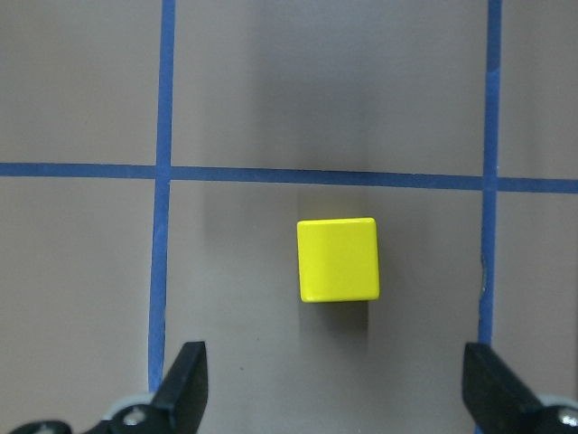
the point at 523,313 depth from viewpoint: 29.9 centimeters
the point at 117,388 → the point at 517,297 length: 29.5 centimeters
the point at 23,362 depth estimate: 30.3 centimeters
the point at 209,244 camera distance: 30.4 centimeters
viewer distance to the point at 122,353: 30.3 centimeters
